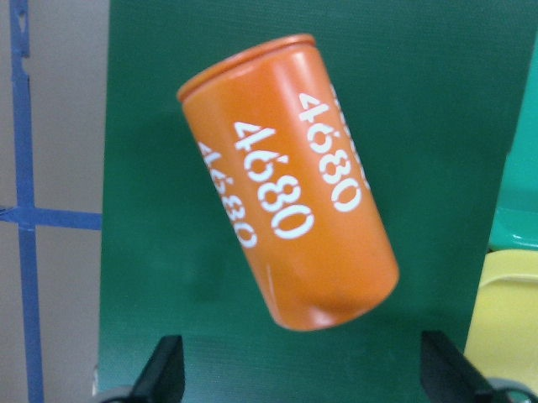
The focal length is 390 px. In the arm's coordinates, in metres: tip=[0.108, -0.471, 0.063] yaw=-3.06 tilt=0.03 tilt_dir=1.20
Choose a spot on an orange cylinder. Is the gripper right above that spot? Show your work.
Orange cylinder: pixel (262, 111)
Spot straight below the gripper: (299, 342)
Gap right in the image: about -0.011 m
Gap up in the image: about 0.089 m
Image right, in the arm's axes = (cos(yaw), sin(yaw)) = (cos(-3.06), sin(-3.06)) = (-0.997, -0.082)
Image up, in the arm's axes = (-sin(yaw), cos(yaw)) = (0.082, -0.997)
Move = gap right * image right + gap up * image up = -0.011 * (-0.997, -0.082) + 0.089 * (0.082, -0.997) = (0.018, -0.088) m
New position = tip + move = (0.108, -0.471) + (0.018, -0.088) = (0.126, -0.559) m
Length of the move = sqrt(0.018^2 + (-0.088)^2) = 0.090 m
Lined up (within 0.02 m)? 0.090 >= 0.02, so no
